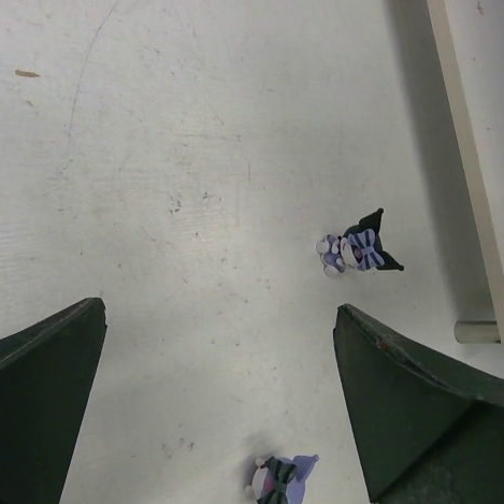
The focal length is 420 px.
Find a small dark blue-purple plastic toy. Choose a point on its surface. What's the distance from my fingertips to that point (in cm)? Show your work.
Where the fingertips would meet: at (217, 311), depth ≈ 14.9 cm
Small dark blue-purple plastic toy: at (278, 484), depth ≈ 25.6 cm
Ahead = object depth − fingertip depth = 25.6 − 14.9 = 10.7 cm
Right of the fingertips ≈ 3.4 cm
Down from the fingertips ≈ 11.8 cm
Total distance = √(ahead² + right² + down²) = √(10.7² + 3.4² + 11.8²) = 16.3 cm
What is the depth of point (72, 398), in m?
0.121
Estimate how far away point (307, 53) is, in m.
0.379
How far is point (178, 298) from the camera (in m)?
0.270
